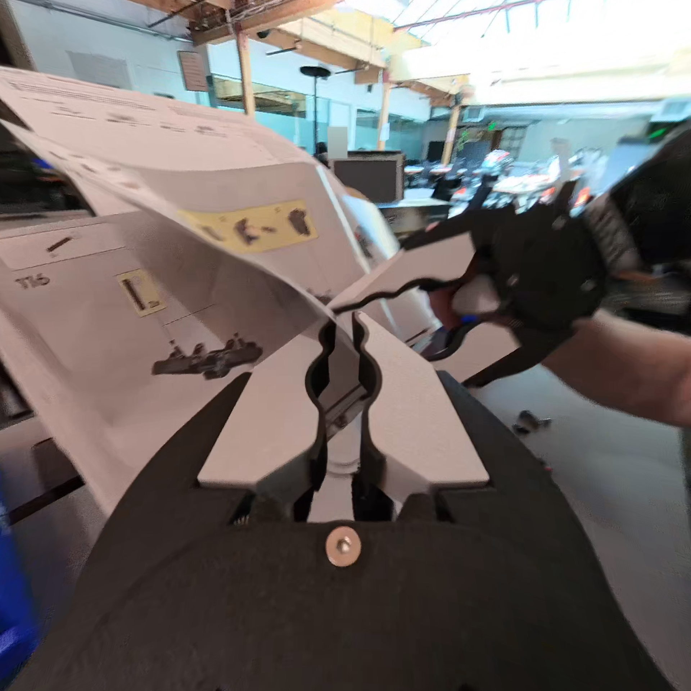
Checking the point at (x=616, y=208) against the point at (x=546, y=426), the farther from the camera turns out to be the point at (x=546, y=426).
Checking the point at (x=615, y=56) against the point at (x=164, y=261), the farther from the camera turns out to be the point at (x=615, y=56).
Checking the point at (x=218, y=225) against the point at (x=667, y=192), the farther from the camera turns out to be the point at (x=218, y=225).
The estimated depth of the point at (x=153, y=163) from the camera is 241 millimetres.
